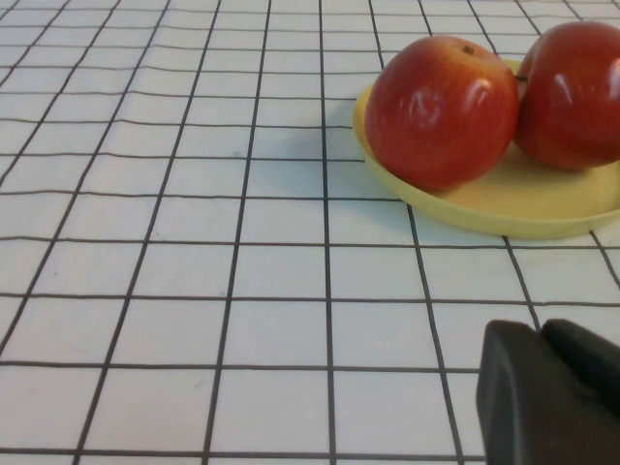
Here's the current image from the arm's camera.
Between the spot at [175, 178] and the apples at [441, 110], the distance is 16 cm.
The range offset of the spot at [175, 178] beyond the spot at [575, 295] is 7 cm.
The estimated distance from the spot at [575, 295] to the spot at [318, 184] is 15 cm.
